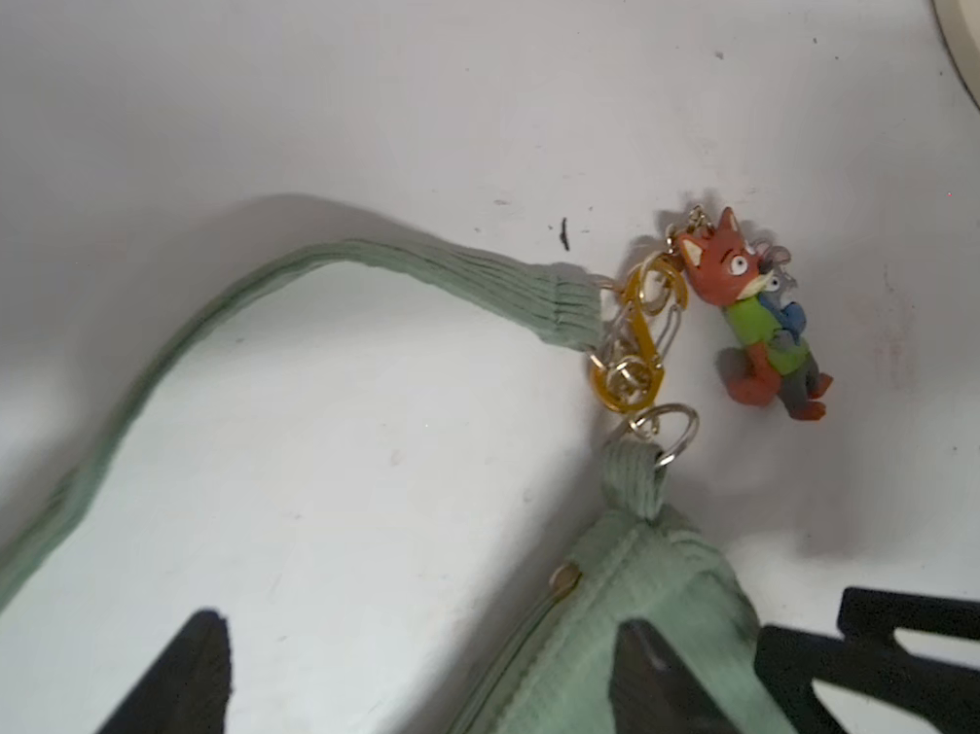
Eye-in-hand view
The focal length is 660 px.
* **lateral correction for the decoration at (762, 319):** right
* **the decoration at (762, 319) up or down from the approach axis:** down
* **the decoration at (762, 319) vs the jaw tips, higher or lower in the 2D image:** higher
